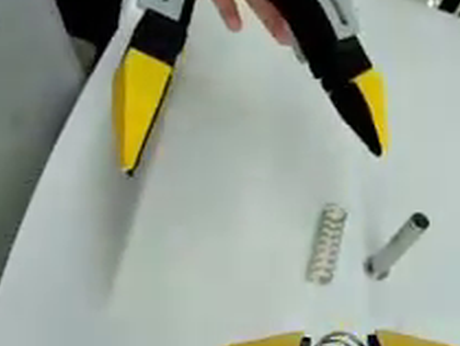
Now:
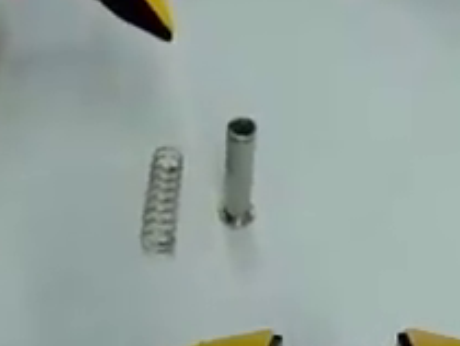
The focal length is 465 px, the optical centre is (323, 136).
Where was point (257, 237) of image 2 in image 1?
[389, 291]
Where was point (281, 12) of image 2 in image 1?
[427, 102]
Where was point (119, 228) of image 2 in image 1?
[290, 257]
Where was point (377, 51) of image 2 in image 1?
out of view
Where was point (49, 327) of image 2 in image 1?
[224, 319]
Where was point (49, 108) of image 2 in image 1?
[236, 132]
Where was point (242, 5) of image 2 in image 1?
[397, 85]
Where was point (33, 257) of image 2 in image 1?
[217, 260]
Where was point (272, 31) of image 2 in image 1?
[419, 119]
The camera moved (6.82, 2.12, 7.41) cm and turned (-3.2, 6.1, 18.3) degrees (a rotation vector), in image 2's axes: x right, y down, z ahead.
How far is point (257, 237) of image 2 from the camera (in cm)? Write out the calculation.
In image 1: (389, 291)
Lens distortion: too large to triangulate
Depth ≈ 21.2 cm
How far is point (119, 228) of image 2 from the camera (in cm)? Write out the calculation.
In image 1: (290, 257)
Lens distortion: too large to triangulate
Depth ≈ 19.9 cm
